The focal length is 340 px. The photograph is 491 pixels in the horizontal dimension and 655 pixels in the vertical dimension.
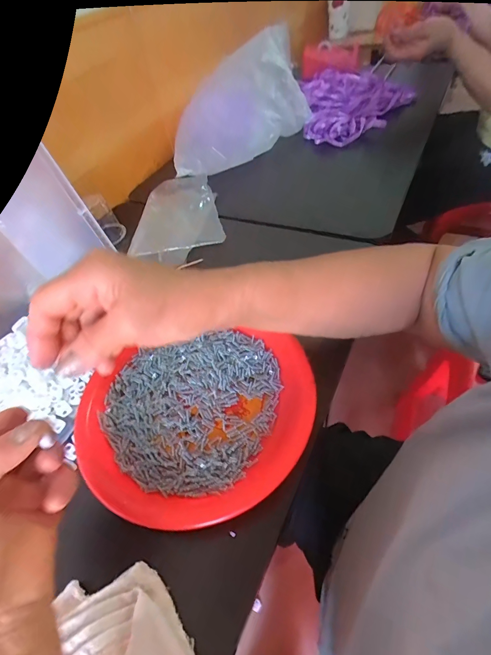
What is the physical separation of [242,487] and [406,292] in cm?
22.6

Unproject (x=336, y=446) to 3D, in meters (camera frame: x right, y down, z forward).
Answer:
(0.142, 0.185, 0.523)

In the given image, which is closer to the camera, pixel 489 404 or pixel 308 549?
pixel 489 404

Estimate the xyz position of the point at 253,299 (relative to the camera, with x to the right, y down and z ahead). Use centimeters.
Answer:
(0.6, -2.0, 23.9)

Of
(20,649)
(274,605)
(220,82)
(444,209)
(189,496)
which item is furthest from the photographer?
(444,209)

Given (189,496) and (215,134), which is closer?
(189,496)

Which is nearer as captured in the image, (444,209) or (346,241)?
(346,241)

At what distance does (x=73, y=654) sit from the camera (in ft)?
0.731

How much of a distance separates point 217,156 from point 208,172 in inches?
1.29

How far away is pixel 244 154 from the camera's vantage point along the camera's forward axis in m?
0.647

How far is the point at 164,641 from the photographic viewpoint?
218mm

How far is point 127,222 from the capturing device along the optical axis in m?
0.591

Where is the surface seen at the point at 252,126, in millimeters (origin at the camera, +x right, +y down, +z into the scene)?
(13, -374, 626)

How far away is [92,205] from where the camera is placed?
52.1 cm

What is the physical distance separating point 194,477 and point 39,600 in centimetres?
13.0

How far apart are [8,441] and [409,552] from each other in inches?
10.47

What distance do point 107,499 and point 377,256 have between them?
31.7 cm

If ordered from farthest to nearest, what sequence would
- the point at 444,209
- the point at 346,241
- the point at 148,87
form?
the point at 444,209
the point at 148,87
the point at 346,241

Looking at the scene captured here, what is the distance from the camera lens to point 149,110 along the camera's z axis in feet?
2.223

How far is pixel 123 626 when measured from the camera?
230 mm

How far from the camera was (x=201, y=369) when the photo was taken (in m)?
0.365

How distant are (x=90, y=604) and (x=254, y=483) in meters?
0.143

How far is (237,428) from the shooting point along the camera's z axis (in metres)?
0.319
